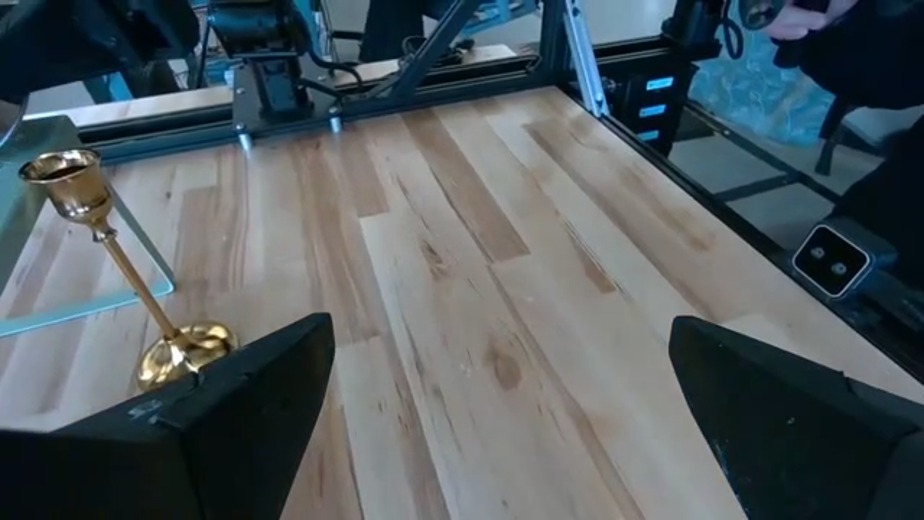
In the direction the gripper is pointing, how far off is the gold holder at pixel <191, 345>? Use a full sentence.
The remaining forward travel before the fingers are even with the gold holder at pixel <191, 345> is 0.189 meters.
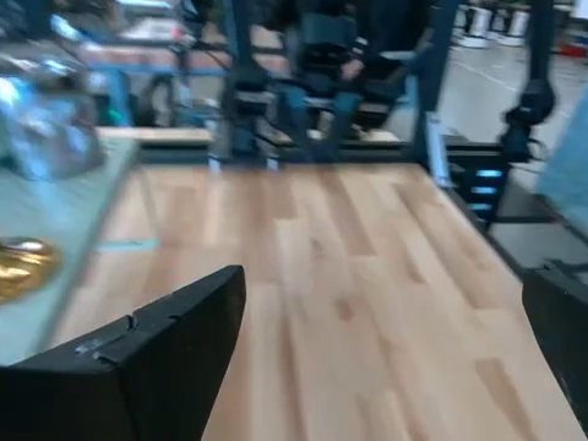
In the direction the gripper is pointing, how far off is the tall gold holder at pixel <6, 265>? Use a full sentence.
The remaining forward travel before the fingers are even with the tall gold holder at pixel <6, 265> is 0.123 meters.
